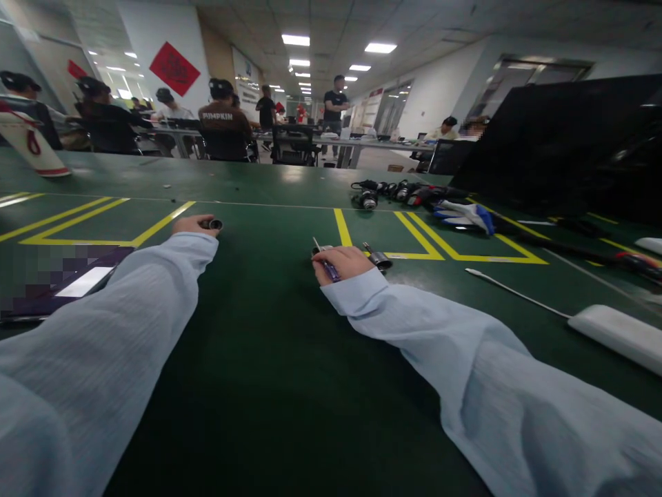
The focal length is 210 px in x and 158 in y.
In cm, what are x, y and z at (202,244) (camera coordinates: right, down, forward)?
(-19.2, -0.7, 30.1)

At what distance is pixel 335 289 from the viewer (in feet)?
0.817

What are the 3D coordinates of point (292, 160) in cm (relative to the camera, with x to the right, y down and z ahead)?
(-44.6, -133.4, 241.3)

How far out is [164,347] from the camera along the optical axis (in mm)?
193

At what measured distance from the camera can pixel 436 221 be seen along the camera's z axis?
23.96 inches

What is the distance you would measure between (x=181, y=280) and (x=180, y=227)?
14.2cm

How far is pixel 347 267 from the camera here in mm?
255

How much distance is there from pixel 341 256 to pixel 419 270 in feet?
0.633

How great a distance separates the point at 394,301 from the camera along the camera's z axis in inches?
9.17

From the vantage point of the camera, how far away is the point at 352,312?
247mm

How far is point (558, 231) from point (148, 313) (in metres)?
0.911

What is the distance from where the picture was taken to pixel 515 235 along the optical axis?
58.9 centimetres

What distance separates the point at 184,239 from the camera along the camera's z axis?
28.9 cm

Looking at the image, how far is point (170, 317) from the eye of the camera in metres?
0.213

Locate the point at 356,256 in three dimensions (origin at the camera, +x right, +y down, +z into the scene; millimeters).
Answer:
(32, 13, 278)
